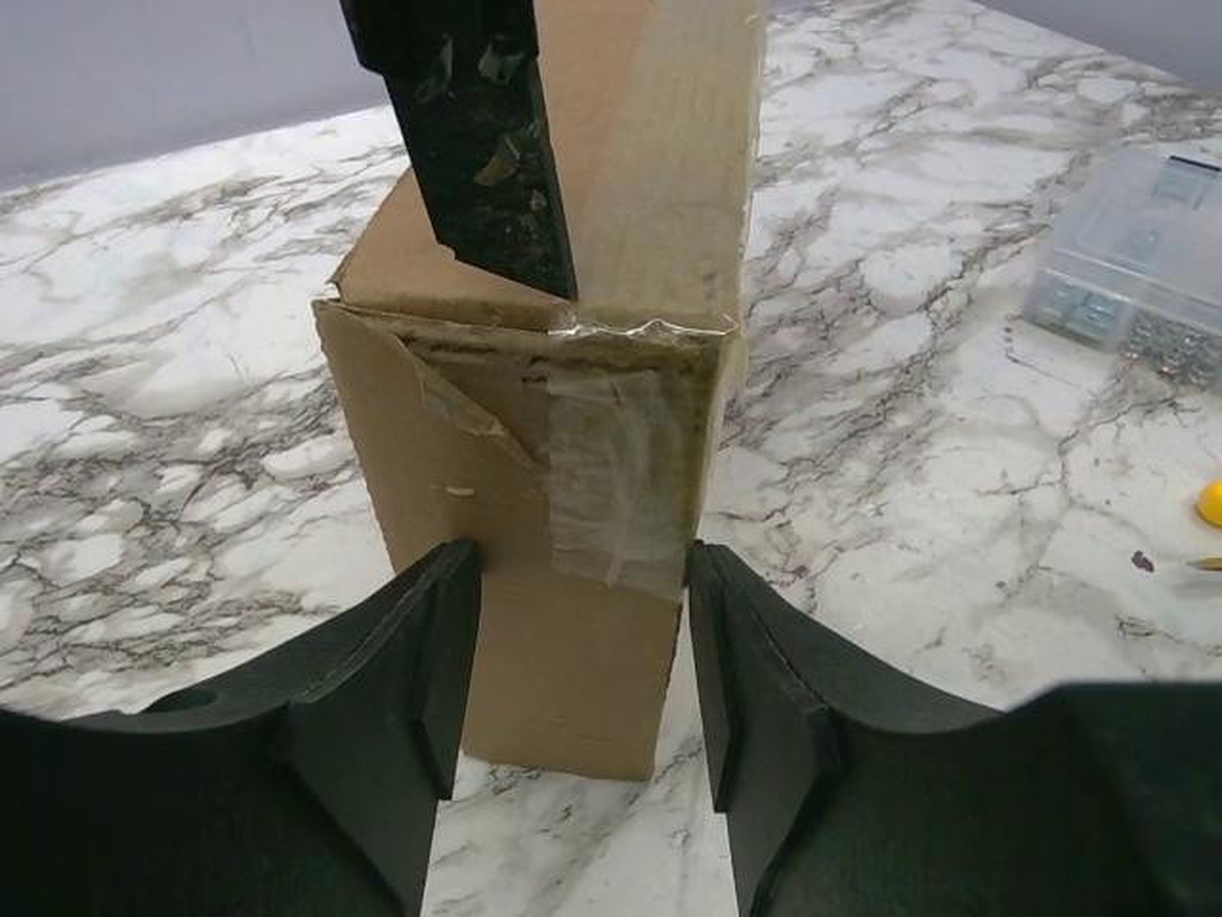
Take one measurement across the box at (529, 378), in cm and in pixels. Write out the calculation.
Real size ~ 6.1 cm
Edge pixels: (331, 366), (725, 391)
Size in the image = sqrt((725 - 331)**2 + (391 - 366)**2) = 395 px
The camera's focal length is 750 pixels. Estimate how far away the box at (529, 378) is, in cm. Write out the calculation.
Distance from the camera = focal length * real size / size in the image = 750 * 6.1 / 395 = 11.6 cm
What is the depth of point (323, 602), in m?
0.28
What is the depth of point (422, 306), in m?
0.11
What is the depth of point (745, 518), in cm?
30.9
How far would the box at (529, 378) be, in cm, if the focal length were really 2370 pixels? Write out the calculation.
Distance from the camera = focal length * real size / size in the image = 2370 * 6.1 / 395 = 36.6 cm
